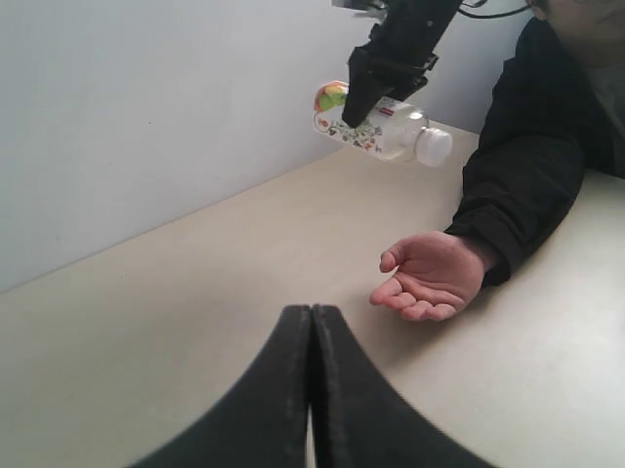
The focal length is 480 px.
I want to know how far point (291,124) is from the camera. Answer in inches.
33.4 in.
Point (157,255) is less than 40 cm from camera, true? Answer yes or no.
No.
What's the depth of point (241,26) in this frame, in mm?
699 mm.
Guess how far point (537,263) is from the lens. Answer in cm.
64.4 cm.
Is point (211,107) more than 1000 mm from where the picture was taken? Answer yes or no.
No.
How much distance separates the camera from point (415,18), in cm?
39.6 cm.
